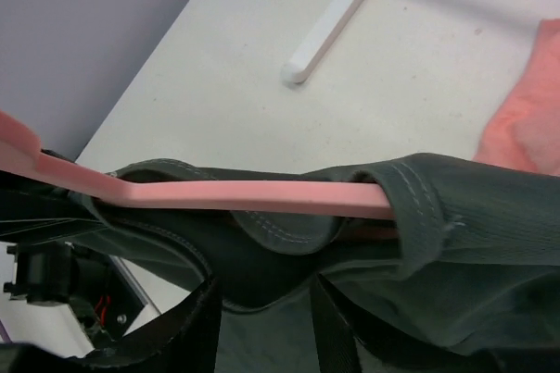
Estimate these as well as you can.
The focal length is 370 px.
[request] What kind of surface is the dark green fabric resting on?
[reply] A plain white tabletop
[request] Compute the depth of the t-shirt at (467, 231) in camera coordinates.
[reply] 12.4 cm
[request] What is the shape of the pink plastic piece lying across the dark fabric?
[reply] A long, slightly bent bar
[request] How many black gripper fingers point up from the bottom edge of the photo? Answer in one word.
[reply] Two
